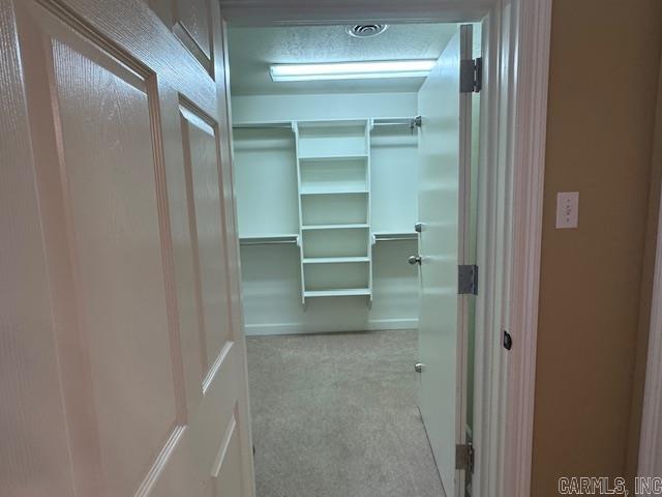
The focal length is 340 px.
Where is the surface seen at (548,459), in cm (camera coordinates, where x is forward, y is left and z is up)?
(115, -74, -71)

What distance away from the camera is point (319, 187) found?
3.33m

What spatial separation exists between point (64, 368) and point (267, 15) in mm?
1162

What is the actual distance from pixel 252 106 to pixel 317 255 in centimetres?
153

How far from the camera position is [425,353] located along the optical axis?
77.5 inches

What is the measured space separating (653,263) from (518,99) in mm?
652

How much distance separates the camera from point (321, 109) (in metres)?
3.20

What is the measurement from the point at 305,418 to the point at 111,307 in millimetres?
2072

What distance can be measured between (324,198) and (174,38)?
9.00ft

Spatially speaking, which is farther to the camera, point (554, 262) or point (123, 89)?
point (554, 262)

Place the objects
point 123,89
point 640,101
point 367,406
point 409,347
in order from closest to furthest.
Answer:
point 123,89 → point 640,101 → point 367,406 → point 409,347

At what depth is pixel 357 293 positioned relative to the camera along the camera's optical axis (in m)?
3.35

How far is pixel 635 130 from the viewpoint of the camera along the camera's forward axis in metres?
1.04

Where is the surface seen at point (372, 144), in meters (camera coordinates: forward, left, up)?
(3.32, -0.41, 1.01)

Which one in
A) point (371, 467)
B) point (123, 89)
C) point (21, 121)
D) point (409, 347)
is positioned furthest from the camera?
point (409, 347)

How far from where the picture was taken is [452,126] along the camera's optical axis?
4.53ft

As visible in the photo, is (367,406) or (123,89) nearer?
(123,89)

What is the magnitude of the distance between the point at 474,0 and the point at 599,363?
1247 mm

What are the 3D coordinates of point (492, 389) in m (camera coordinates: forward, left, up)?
(1.22, -0.58, -0.51)

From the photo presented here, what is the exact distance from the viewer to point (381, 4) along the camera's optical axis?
110 cm

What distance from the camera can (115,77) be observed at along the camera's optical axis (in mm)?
453

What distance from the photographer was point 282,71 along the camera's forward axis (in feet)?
8.54

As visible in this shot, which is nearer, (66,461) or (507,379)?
(66,461)
